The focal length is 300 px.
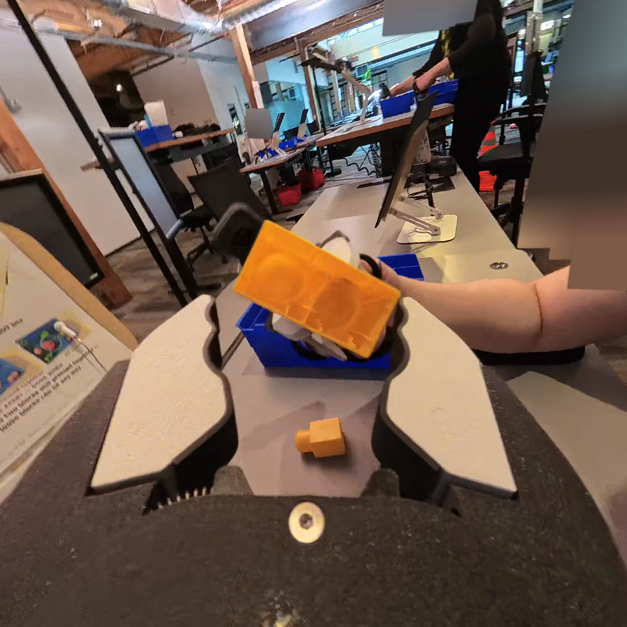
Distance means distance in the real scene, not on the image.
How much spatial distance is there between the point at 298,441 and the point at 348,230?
36.77 inches

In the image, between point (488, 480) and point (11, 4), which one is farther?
point (11, 4)

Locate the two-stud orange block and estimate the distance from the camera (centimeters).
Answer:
[316, 294], 13.0 centimeters

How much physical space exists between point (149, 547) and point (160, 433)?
0.081ft

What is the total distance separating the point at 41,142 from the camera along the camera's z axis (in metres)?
3.918

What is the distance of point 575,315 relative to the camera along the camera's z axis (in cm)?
35.1

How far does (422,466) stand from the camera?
64 millimetres

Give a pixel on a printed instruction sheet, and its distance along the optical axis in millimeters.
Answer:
[32,344], 312 millimeters

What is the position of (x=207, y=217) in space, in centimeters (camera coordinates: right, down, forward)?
(-107.0, -96.8, 296.6)

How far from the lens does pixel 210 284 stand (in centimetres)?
280.9

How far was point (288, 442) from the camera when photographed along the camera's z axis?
0.395 m

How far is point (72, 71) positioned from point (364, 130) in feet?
17.334

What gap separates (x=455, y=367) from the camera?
0.291ft

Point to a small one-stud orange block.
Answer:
(319, 437)

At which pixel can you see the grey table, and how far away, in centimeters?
[529, 392], 38.2 centimeters

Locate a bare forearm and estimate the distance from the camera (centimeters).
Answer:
[492,315], 37.6 centimeters

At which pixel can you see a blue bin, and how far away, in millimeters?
(282,350), 489 millimeters

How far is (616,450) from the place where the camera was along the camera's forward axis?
1.007 ft

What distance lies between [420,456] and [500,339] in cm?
38.8

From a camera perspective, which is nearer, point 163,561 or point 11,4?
point 163,561

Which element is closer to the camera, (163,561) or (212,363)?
(163,561)

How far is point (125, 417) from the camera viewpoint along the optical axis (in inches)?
2.76

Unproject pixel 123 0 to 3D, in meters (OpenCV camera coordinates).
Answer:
(-2.149, -3.534, 3.319)
